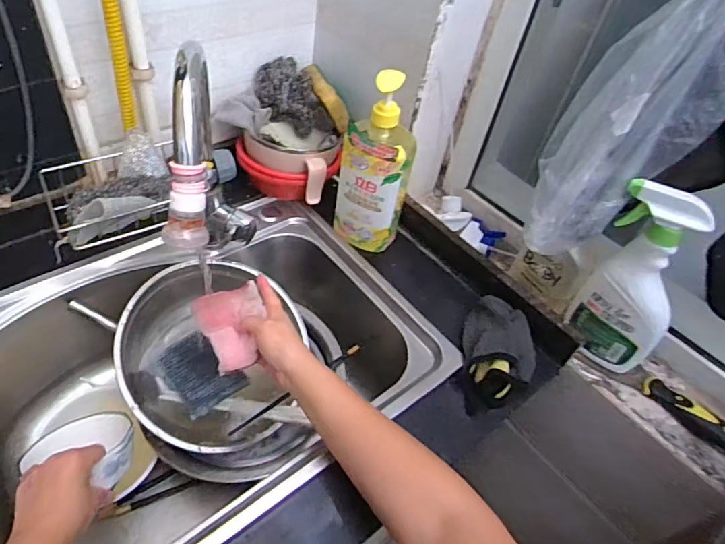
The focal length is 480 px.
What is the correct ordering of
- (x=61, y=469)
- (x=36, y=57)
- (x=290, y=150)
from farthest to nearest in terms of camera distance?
(x=290, y=150) > (x=36, y=57) > (x=61, y=469)

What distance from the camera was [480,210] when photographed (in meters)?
0.813

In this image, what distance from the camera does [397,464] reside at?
1.421ft

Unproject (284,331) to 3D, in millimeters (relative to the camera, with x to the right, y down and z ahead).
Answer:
(-87, 63, 523)

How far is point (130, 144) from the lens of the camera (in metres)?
0.584

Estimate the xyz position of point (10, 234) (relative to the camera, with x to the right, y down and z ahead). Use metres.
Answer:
(-0.628, -0.068, 0.794)

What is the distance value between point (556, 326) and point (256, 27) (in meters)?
0.613

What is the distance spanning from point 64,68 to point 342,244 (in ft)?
1.442

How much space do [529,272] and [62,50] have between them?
656 millimetres

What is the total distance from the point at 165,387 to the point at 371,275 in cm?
32.5

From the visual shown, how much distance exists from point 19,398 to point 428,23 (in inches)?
30.30

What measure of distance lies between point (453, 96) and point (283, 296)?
1.314 ft

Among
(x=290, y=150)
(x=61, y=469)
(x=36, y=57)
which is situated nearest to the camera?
(x=61, y=469)

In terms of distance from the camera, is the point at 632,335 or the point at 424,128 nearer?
the point at 632,335

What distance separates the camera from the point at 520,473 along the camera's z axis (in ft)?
2.802

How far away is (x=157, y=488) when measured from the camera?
2.119 feet

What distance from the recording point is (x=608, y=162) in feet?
1.757

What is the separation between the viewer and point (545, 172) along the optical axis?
0.564 metres

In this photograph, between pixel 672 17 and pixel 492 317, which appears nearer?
pixel 672 17

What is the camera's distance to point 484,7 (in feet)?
2.101

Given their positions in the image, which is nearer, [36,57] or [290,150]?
[36,57]

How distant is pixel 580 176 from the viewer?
0.552 m

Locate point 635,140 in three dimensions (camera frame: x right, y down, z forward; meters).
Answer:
(0.282, -0.140, 0.520)
